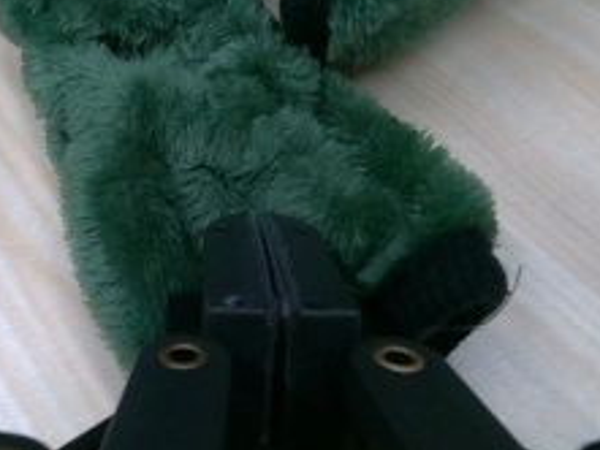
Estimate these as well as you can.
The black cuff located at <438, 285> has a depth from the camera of 84 millimetres.
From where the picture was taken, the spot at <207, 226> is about 91 millimetres away.
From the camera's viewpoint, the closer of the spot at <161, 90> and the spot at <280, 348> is the spot at <280, 348>.
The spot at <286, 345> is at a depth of 74 millimetres.
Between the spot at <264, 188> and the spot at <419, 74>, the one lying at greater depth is the spot at <419, 74>.
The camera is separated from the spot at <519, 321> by 119 millimetres.
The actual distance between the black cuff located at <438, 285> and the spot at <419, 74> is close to 70 millimetres.
